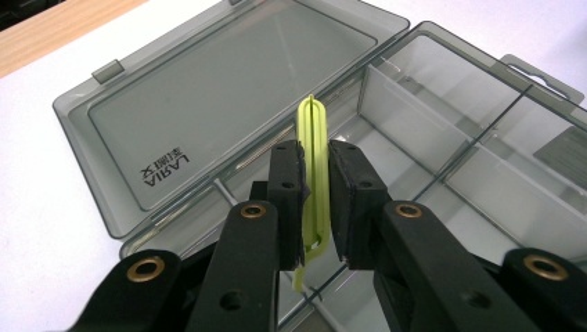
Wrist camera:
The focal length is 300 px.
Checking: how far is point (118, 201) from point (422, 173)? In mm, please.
175 millimeters.
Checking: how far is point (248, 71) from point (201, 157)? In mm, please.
73 millimeters.
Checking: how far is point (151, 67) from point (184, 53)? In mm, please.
26 millimeters.
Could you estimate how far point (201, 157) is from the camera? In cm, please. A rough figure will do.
18 centimeters.
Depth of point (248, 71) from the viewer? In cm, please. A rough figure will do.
21 centimeters.
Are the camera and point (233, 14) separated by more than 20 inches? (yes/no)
No.
